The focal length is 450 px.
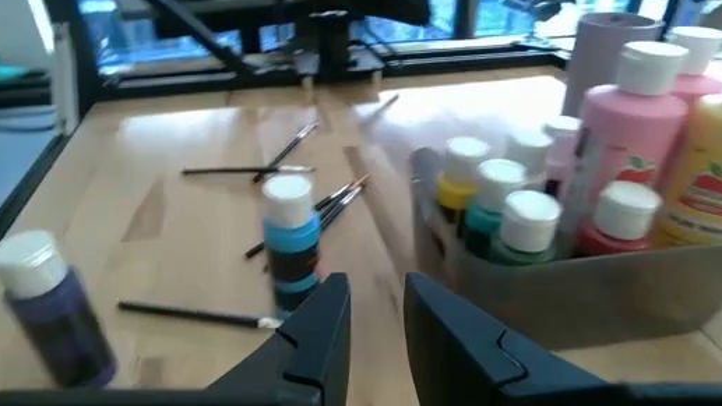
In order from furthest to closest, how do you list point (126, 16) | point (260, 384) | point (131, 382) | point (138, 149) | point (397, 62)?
1. point (126, 16)
2. point (397, 62)
3. point (138, 149)
4. point (131, 382)
5. point (260, 384)

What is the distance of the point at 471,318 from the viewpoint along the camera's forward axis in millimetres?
78

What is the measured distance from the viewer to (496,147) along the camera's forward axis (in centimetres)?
52.4

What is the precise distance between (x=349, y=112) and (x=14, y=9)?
3.501 m

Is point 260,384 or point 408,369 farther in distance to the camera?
point 408,369

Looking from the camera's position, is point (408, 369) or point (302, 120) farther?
point (302, 120)

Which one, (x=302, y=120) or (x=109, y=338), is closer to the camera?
(x=109, y=338)

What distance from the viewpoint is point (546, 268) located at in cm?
23.9

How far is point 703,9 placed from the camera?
3.388 metres

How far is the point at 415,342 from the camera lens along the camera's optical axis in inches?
3.58

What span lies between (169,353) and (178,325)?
0.023 metres

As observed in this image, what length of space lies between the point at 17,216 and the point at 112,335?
0.204 meters

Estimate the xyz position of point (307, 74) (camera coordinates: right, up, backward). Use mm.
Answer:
(-80, 191, -671)

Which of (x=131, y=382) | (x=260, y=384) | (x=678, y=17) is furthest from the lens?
(x=678, y=17)

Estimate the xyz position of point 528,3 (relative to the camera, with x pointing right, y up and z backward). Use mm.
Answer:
(1198, 1433, -3304)

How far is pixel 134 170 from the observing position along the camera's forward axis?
18.47 inches

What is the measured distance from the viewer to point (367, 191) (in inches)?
17.28

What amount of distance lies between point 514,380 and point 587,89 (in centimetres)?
51.0

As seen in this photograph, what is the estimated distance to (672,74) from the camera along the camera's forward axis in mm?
249

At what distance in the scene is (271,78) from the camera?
680mm

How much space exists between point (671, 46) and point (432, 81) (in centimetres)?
47.0

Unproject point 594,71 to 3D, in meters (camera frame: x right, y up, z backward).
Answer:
(0.242, 0.137, -0.482)

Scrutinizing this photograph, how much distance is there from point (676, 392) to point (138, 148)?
56.0 centimetres
